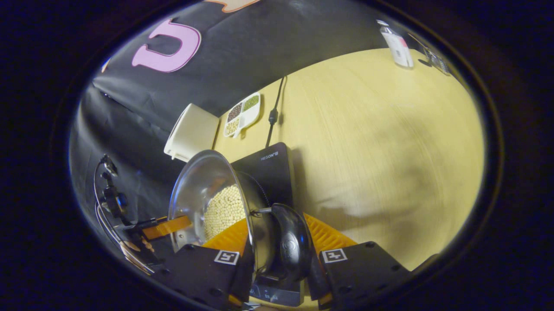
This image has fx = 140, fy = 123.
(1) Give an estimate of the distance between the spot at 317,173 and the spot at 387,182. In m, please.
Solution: approximately 0.097 metres
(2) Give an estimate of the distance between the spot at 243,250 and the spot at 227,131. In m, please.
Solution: approximately 0.355 metres
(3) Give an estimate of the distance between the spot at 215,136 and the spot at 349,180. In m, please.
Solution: approximately 0.457 metres
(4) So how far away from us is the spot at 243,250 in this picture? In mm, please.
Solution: approximately 72 millimetres
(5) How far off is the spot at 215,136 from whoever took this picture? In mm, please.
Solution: approximately 461 millimetres
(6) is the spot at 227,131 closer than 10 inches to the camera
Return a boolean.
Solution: false
